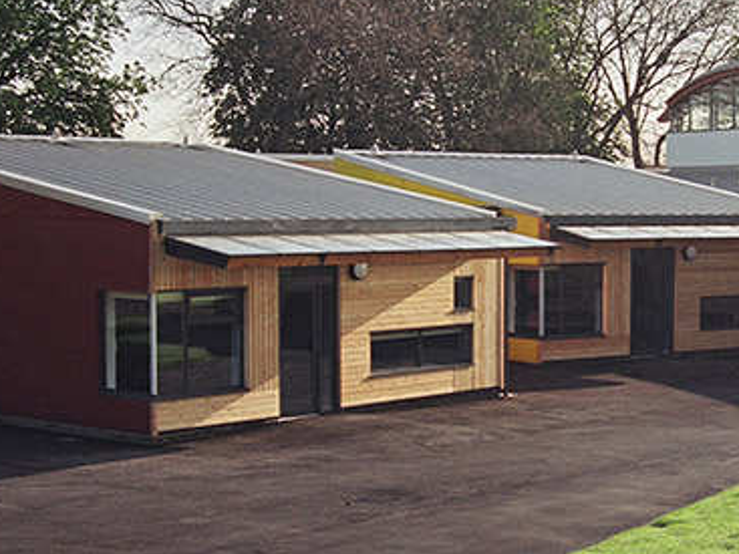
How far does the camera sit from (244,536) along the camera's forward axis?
1346cm

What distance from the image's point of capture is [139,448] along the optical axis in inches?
712

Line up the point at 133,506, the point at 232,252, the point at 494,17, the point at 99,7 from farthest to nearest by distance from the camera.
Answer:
the point at 494,17, the point at 99,7, the point at 232,252, the point at 133,506

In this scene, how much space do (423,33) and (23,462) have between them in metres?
30.5

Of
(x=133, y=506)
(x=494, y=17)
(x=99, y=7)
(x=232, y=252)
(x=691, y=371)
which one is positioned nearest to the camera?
(x=133, y=506)

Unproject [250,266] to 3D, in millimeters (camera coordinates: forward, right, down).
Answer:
(19225, -1577, -144)

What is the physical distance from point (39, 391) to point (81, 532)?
6201mm

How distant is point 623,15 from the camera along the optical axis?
5532cm

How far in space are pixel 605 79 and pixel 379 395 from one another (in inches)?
1481

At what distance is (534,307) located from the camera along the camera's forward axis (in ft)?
84.3

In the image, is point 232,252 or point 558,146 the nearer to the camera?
point 232,252

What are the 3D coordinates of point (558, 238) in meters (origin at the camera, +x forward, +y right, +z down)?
(24.82, 3.35, -0.67)

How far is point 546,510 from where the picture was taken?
14203 mm

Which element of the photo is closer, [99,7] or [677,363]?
[677,363]

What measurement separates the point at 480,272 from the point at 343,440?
4759 millimetres

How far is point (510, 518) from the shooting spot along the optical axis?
45.7 ft

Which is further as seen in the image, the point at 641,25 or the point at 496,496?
the point at 641,25

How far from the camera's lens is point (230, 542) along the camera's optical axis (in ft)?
43.5

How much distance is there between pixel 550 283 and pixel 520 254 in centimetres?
349

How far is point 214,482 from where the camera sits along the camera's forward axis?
15942 millimetres

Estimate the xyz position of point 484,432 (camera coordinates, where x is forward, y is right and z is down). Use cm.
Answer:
(1906, 155, 207)

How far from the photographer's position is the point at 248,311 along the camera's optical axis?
1931 cm

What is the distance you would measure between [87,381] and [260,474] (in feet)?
12.1
